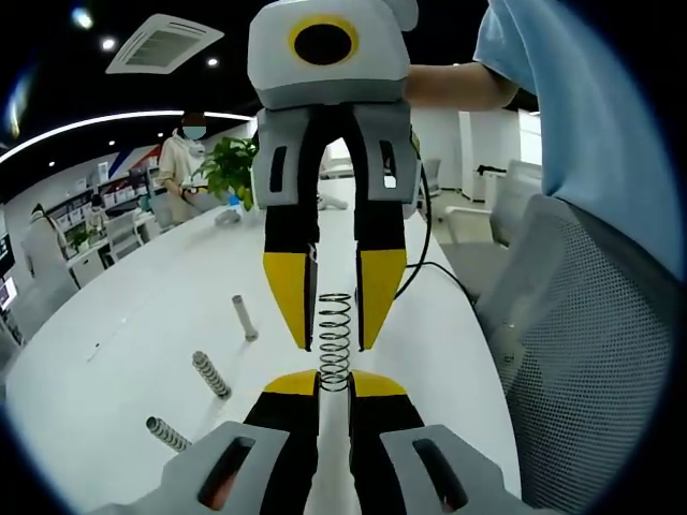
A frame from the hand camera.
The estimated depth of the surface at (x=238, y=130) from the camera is 4.742 m.
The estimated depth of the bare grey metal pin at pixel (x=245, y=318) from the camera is 0.235 m.
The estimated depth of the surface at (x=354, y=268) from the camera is 0.381 m.
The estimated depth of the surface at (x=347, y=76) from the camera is 0.078 m.
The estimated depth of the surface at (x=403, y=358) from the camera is 0.204 m.
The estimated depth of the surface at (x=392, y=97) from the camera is 0.092 m.
